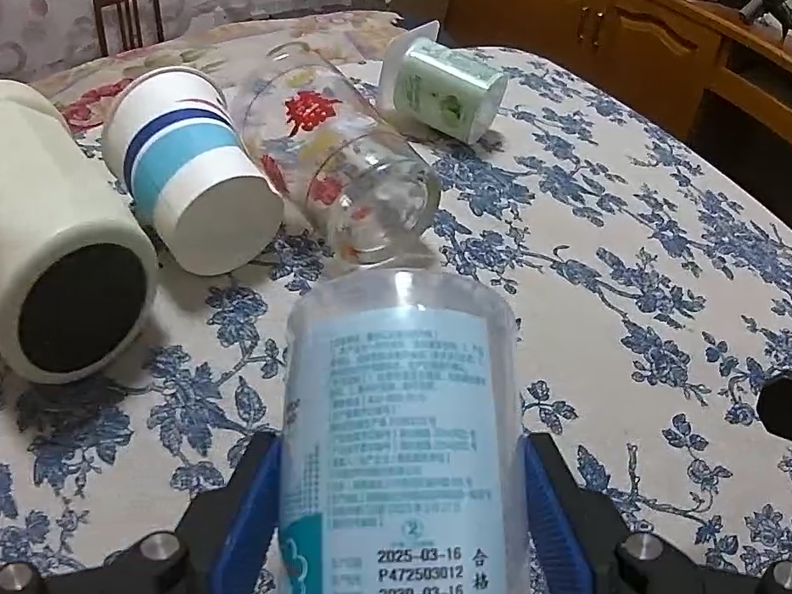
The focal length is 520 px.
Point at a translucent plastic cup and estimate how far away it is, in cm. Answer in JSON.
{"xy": [406, 576], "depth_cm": 8.2}
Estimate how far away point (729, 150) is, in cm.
115.9
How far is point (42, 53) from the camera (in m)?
1.389
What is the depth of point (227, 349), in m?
0.193
